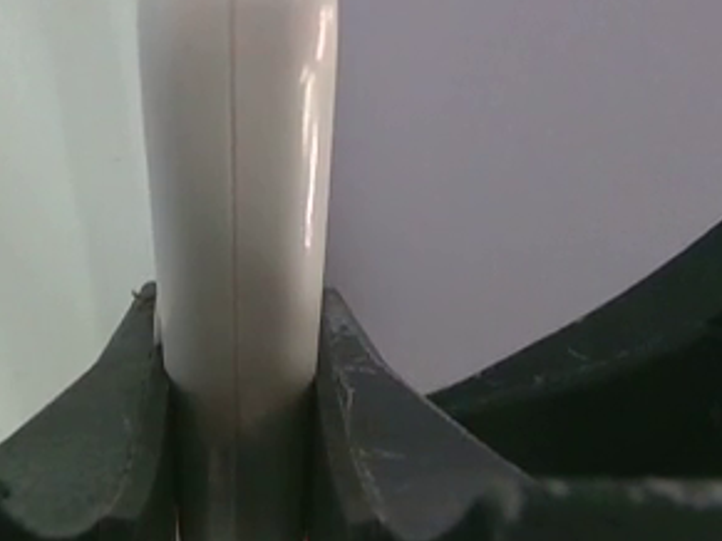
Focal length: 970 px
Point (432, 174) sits 81.2 centimeters from the camera.
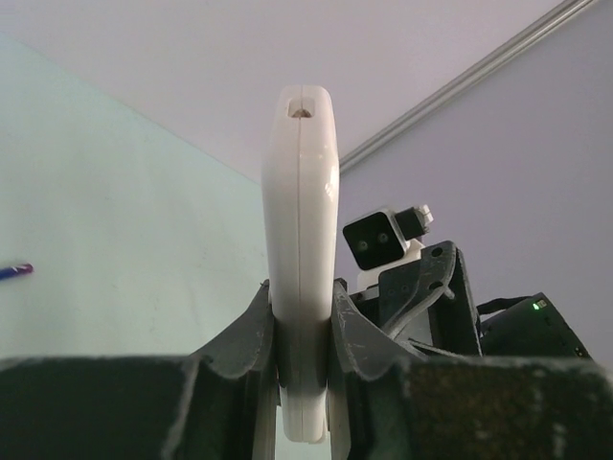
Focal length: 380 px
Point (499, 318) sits 26.4 centimeters from the camera.
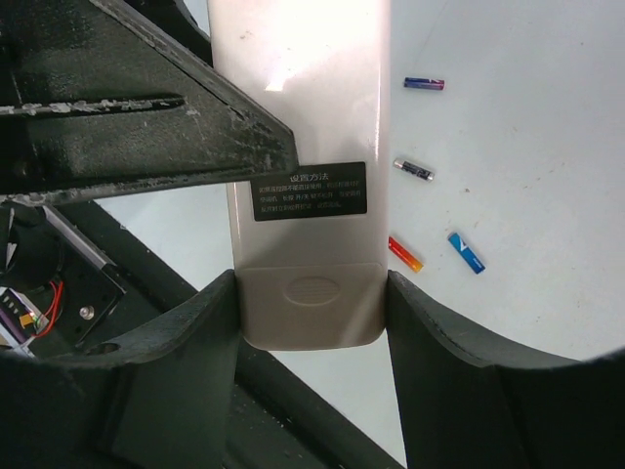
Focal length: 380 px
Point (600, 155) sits 37.6 centimeters from the camera.
